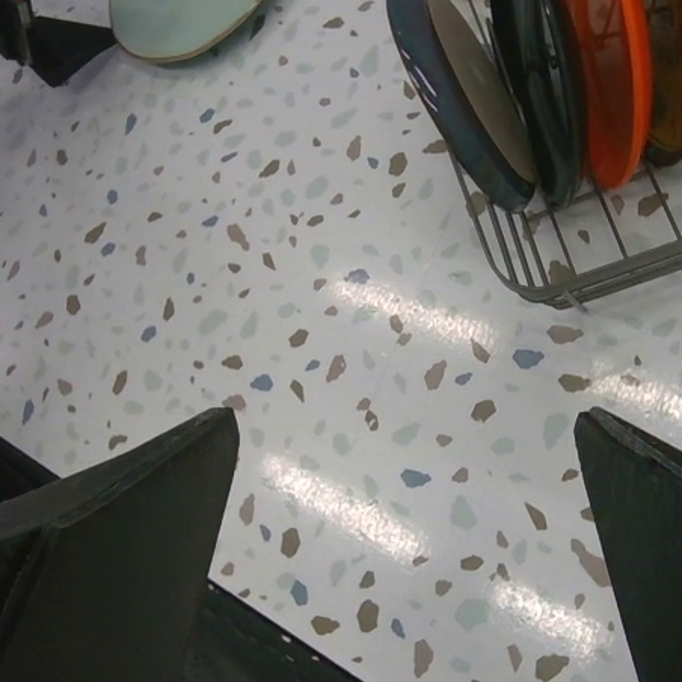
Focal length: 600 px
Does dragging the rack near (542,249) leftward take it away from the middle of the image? No
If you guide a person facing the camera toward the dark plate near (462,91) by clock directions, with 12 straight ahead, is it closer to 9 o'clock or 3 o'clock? 9 o'clock
